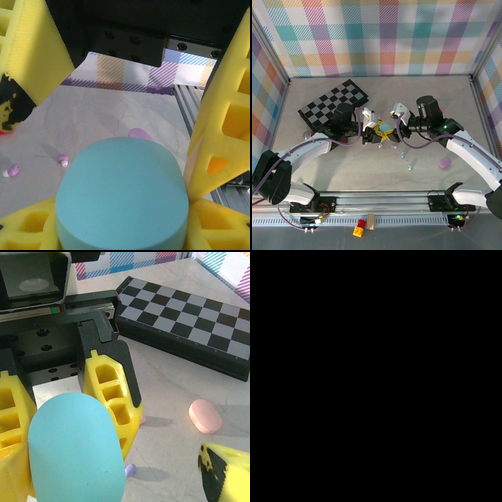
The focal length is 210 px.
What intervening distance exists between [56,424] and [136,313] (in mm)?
426

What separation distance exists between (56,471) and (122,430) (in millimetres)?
39

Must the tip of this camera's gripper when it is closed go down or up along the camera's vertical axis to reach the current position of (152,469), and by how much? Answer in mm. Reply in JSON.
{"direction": "down", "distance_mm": 110}

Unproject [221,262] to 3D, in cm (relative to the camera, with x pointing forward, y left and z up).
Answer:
(64.8, -29.9, 35.5)

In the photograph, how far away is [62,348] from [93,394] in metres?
0.039

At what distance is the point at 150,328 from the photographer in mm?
447

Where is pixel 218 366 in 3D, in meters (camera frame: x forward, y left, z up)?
(0.433, -0.193, 0.021)

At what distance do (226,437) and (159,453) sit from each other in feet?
0.396

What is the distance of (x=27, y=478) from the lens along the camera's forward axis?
0.282 feet

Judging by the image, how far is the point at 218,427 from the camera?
0.342 m

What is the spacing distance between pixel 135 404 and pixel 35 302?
0.251 ft

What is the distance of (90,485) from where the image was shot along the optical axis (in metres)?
0.085

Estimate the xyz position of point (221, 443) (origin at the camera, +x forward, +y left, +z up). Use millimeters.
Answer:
(350, -161, -112)

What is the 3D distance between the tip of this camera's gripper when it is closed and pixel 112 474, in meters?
0.008

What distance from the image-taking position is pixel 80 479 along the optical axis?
85mm

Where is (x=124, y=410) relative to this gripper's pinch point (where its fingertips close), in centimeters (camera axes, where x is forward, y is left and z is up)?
(2.0, -0.3, 1.7)

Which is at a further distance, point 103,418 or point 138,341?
point 138,341

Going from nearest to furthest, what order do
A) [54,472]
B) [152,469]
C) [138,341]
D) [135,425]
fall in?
[54,472] → [135,425] → [152,469] → [138,341]

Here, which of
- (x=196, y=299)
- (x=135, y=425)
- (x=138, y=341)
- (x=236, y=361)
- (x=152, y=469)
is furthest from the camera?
(x=196, y=299)

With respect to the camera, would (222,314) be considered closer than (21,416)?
No

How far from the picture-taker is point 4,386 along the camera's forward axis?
9.3cm

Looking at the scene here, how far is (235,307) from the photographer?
0.497 metres

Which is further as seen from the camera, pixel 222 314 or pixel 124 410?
pixel 222 314

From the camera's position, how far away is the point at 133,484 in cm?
30.9

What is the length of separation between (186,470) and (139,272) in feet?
1.938

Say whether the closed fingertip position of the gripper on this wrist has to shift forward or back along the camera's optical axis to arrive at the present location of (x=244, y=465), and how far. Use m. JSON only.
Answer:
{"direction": "back", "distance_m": 0.022}

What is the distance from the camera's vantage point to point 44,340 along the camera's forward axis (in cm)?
11.3
